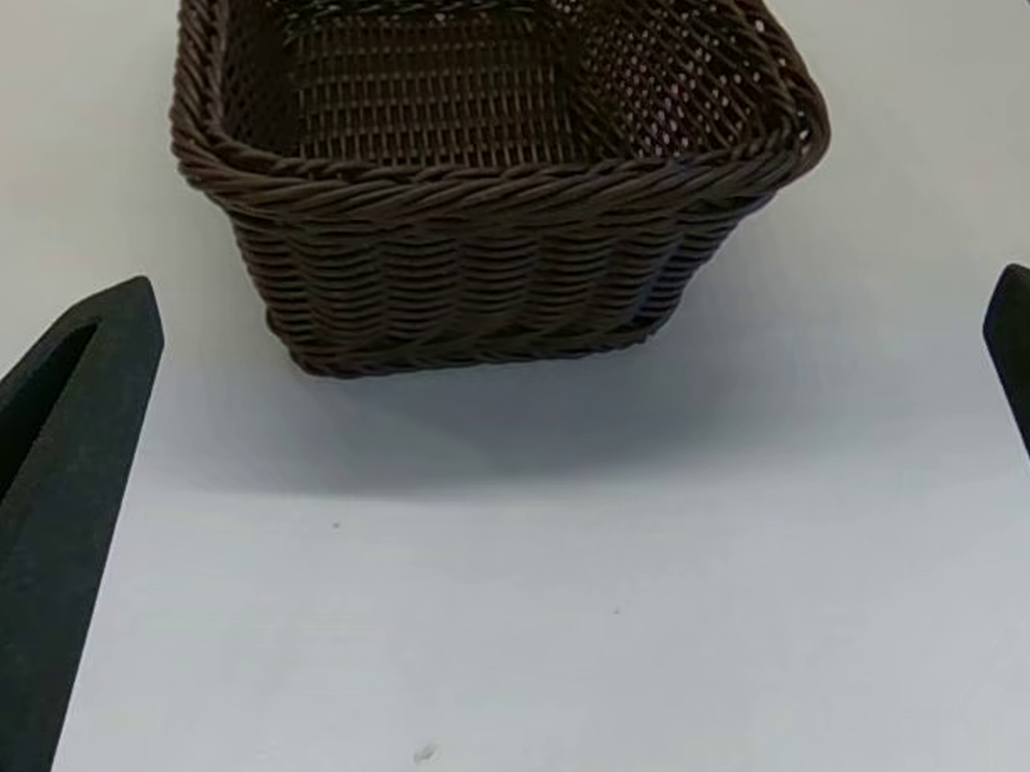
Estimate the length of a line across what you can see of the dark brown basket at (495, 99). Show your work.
True size: about 19.8 cm
Edges: (175, 93), (817, 93)
Size in pixels = 817 - 175 = 642 px
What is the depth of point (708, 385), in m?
0.374
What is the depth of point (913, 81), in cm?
53.4
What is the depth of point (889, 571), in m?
0.317
